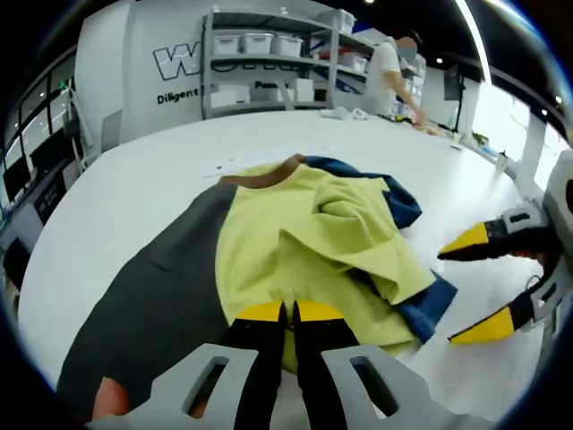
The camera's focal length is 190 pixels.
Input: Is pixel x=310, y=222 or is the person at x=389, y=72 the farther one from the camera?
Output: person at x=389, y=72
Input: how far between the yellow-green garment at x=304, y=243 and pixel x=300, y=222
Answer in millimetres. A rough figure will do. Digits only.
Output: 19
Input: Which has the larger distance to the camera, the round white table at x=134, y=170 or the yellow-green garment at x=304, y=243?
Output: round white table
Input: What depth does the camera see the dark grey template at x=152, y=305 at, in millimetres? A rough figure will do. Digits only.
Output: 105
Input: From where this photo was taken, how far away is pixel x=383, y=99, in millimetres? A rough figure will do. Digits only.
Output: 1192
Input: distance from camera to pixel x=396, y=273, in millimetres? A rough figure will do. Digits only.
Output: 93
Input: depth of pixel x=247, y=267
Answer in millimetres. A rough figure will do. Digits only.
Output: 143
